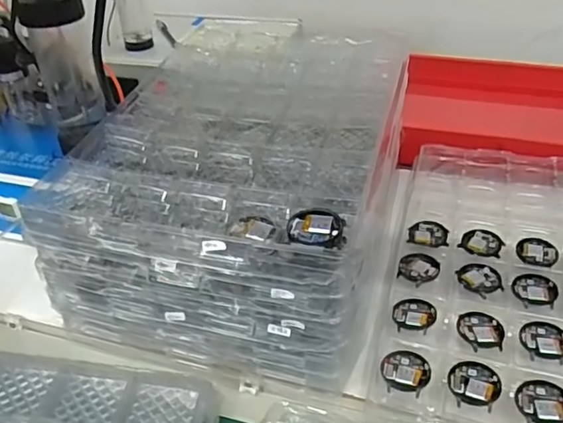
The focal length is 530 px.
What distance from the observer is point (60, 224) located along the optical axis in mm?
493

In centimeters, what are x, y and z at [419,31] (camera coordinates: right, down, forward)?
(48.4, -62.9, 184.7)

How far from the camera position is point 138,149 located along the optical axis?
558mm

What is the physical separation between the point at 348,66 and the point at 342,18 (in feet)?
4.779

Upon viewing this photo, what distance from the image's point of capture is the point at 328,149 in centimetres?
53.5

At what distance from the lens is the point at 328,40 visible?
2.409 feet

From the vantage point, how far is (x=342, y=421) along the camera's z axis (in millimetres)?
452

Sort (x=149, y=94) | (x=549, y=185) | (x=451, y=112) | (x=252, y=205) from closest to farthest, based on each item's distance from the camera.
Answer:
(x=252, y=205)
(x=149, y=94)
(x=549, y=185)
(x=451, y=112)

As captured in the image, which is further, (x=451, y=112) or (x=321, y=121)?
(x=451, y=112)

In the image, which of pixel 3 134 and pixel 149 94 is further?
pixel 3 134

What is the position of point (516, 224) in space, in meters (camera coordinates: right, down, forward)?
(0.291, 0.016, 0.655)

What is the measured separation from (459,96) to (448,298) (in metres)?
0.686

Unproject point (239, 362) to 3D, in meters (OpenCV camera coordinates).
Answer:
(-0.040, 0.143, 0.501)

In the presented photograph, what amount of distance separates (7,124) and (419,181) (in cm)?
58.3

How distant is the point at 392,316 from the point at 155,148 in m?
0.303

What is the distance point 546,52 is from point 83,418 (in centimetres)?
168.8

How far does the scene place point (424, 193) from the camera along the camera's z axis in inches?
28.36

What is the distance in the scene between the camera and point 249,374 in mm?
507

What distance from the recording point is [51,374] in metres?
0.513

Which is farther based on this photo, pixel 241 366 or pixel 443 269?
pixel 443 269

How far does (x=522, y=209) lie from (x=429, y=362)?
0.287 metres

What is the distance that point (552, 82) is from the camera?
3.285ft

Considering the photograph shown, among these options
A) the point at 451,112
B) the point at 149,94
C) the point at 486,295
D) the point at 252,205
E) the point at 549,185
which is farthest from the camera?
the point at 451,112
